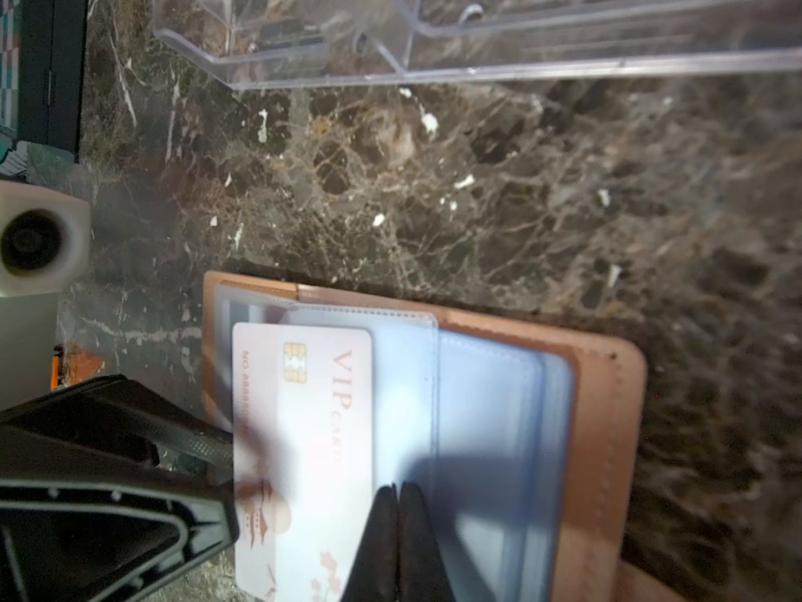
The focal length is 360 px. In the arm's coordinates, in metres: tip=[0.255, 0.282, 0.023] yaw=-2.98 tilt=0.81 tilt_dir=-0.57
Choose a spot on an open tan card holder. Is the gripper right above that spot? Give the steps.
Open tan card holder: at (605, 408)
Going straight down, the gripper lands at: (416, 487)
Gap right in the picture ≈ 0.048 m
Gap up in the picture ≈ 0.029 m
Picture right, in the arm's axes = (cos(yaw), sin(yaw)) = (cos(-2.98), sin(-2.98)) = (-0.987, -0.161)
Picture up, in the arm's axes = (-sin(yaw), cos(yaw)) = (0.161, -0.987)
Move = gap right × picture right + gap up × picture up = 0.048 × (-0.987, -0.161) + 0.029 × (0.161, -0.987) = (-0.043, -0.036) m
Target = tip + move = (0.255, 0.282) + (-0.043, -0.036) = (0.212, 0.246) m
Distance to move = √((-0.043)² + (-0.036)²) = 0.056 m
Lined up (within 0.02 m)? 0.056 ≥ 0.02, so no
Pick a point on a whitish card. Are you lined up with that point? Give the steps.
Whitish card: at (307, 437)
Going straight down, the gripper lands at: (416, 487)
Gap right in the picture ≈ -0.033 m
Gap up in the picture ≈ 0.009 m
Picture right, in the arm's axes = (cos(yaw), sin(yaw)) = (cos(-2.98), sin(-2.98)) = (-0.987, -0.161)
Picture up, in the arm's axes = (-sin(yaw), cos(yaw)) = (0.161, -0.987)
Move = gap right × picture right + gap up × picture up = -0.033 × (-0.987, -0.161) + 0.009 × (0.161, -0.987) = (0.034, -0.004) m
Target = tip + move = (0.255, 0.282) + (0.034, -0.004) = (0.289, 0.278) m
Distance to move = √(0.034² + (-0.004)²) = 0.034 m
Lined up (within 0.02 m)? 0.034 ≥ 0.02, so no
